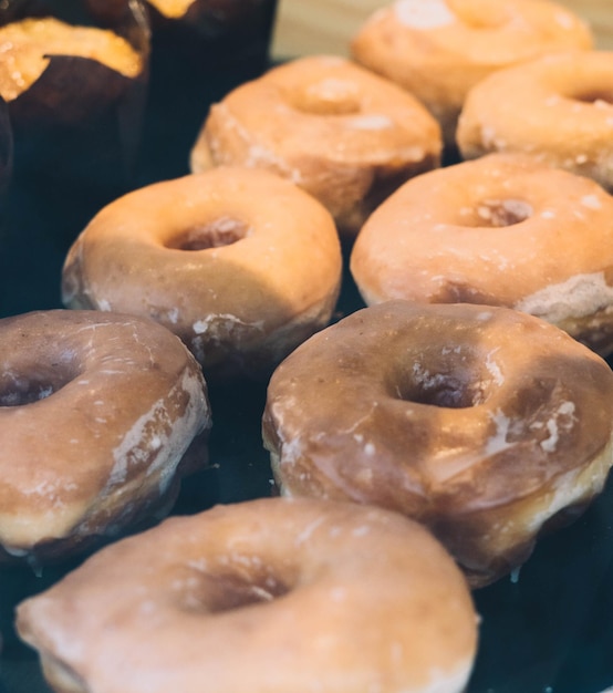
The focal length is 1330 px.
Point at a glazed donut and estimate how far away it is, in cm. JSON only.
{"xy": [213, 265], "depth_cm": 44.2}
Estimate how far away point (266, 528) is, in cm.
34.0
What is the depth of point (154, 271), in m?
0.442
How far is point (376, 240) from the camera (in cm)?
46.1
